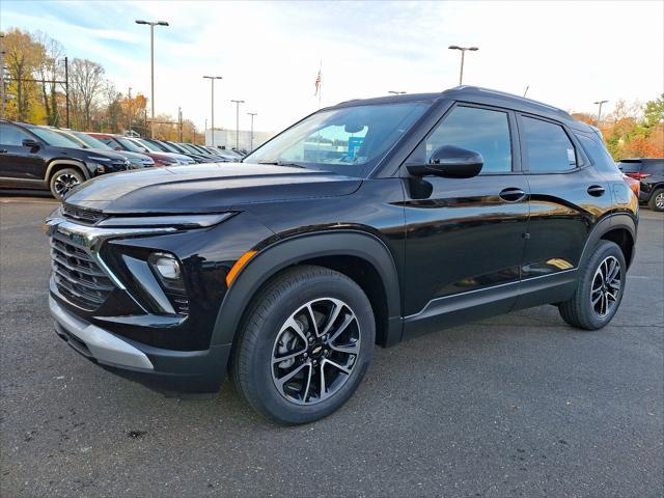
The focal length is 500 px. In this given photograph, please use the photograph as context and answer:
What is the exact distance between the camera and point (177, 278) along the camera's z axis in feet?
6.95

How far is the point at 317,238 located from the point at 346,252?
19cm

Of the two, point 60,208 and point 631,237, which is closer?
point 60,208

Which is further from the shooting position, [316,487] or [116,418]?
[116,418]

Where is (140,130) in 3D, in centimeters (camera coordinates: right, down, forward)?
(-2760, -1713, 7156)

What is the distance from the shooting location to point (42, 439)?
2.41 m

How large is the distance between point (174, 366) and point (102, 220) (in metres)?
0.73

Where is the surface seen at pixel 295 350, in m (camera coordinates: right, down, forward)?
(-0.19, 0.52, 2.54)

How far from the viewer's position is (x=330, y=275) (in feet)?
8.34

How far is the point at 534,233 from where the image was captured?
11.5 ft

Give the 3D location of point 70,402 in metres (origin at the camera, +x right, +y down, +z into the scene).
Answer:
(-1.45, 0.85, 2.75)

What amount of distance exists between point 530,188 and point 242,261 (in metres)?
2.22

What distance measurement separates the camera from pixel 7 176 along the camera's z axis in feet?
35.8

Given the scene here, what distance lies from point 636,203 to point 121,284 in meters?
4.43

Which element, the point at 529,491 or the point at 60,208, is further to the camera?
the point at 60,208

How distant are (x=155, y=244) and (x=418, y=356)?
223cm

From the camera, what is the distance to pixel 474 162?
268 centimetres

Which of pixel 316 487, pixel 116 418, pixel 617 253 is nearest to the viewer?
pixel 316 487

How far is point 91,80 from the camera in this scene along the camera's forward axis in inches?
3113

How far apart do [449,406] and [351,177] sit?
146cm

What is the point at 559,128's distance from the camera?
13.0 ft

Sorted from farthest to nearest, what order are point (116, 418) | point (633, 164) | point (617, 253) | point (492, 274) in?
1. point (633, 164)
2. point (617, 253)
3. point (492, 274)
4. point (116, 418)

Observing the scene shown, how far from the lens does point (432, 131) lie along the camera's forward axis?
2.99 m
